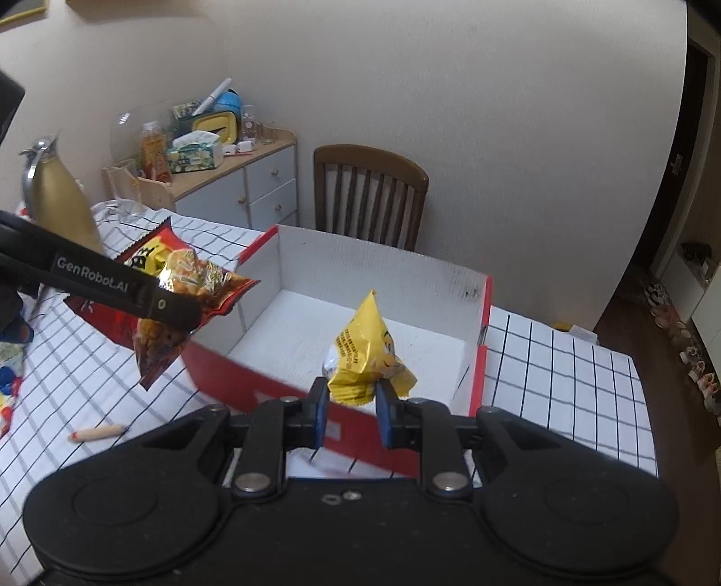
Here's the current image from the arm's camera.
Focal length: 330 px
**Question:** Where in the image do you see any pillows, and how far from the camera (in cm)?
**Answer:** I can't spot any pillows.

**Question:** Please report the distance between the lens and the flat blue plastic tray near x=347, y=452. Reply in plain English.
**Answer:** I don't see a flat blue plastic tray.

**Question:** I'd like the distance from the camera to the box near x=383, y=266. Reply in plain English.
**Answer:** It's about 40.5 centimeters away.

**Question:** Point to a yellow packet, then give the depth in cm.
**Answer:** x=365, y=356, 14.2 centimeters

